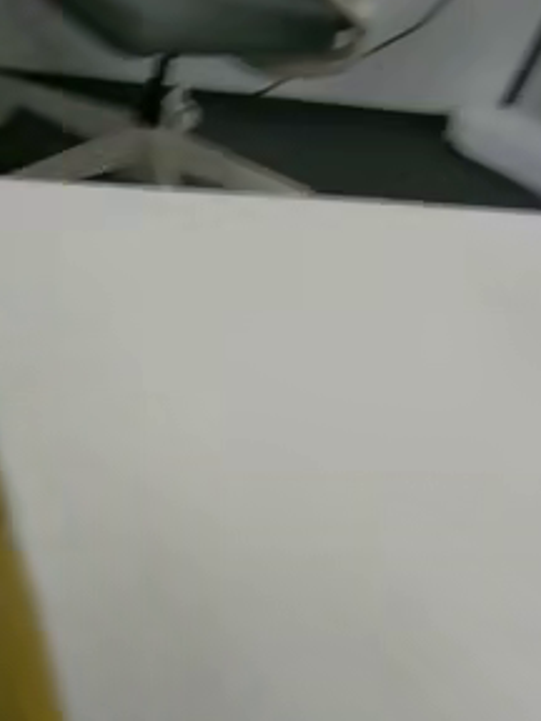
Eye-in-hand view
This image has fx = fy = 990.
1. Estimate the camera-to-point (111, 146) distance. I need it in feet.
5.6 feet
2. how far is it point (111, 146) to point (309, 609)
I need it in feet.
4.9 feet
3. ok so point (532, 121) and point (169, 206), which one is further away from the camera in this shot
point (532, 121)
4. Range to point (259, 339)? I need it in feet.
1.5 feet
